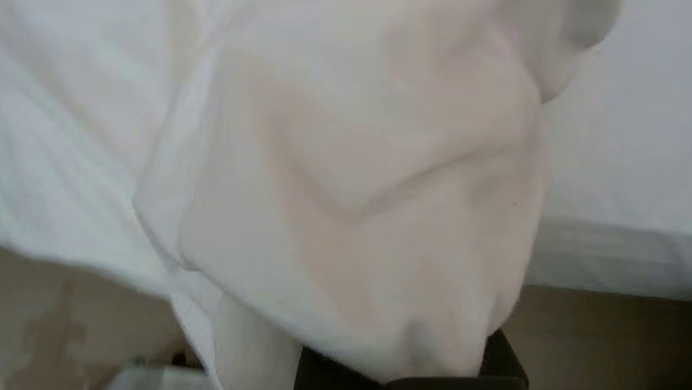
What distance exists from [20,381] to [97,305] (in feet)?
0.773

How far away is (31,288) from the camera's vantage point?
1.068m

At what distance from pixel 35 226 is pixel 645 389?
109.5 centimetres

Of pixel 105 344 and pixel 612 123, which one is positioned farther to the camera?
pixel 105 344

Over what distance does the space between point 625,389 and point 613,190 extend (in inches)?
30.06

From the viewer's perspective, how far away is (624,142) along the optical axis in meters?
0.351

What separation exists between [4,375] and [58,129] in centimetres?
91.6

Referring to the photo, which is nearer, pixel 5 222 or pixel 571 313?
pixel 5 222

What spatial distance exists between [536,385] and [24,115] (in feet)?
3.265

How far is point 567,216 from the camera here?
33.6 centimetres

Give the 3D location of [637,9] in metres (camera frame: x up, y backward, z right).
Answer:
(0.176, -0.397, 0.277)

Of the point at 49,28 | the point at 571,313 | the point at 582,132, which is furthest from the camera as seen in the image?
the point at 571,313

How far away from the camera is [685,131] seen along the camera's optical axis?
0.350 m

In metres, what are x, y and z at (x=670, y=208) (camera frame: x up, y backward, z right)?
(-0.011, -0.338, 0.263)

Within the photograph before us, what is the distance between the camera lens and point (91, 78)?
0.460 metres

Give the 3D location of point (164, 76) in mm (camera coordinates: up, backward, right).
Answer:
(127, -462, -196)

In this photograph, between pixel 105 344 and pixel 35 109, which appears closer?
pixel 35 109

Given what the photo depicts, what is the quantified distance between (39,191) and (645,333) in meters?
1.099

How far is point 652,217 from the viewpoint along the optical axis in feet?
1.112

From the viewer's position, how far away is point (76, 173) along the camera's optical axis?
16.79 inches

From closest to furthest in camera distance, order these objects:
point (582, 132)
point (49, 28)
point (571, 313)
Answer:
point (582, 132) → point (49, 28) → point (571, 313)

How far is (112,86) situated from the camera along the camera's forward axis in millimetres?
457

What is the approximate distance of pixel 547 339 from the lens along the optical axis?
0.917 meters
